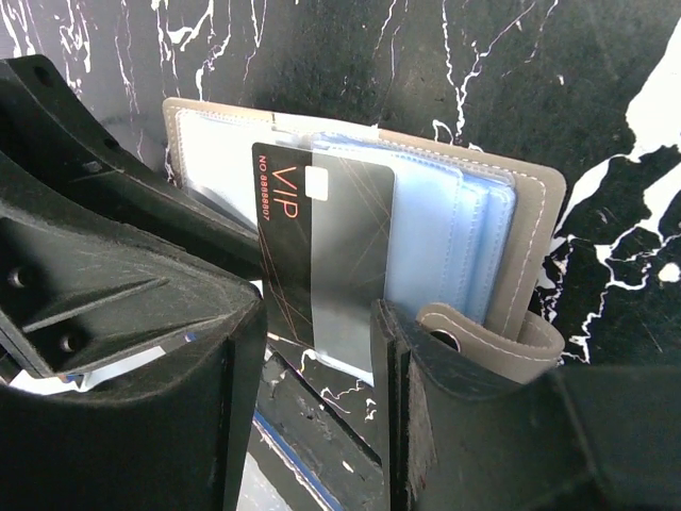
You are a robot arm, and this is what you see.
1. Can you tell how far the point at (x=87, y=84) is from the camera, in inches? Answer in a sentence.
From the viewpoint of this photo, the point at (x=87, y=84) is 11.2 inches away.
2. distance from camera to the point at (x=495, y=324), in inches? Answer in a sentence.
From the lens, the point at (x=495, y=324) is about 4.8 inches away.
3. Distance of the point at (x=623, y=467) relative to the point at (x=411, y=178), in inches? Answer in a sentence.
The estimated distance from the point at (x=623, y=467) to the point at (x=411, y=178) is 3.8 inches.
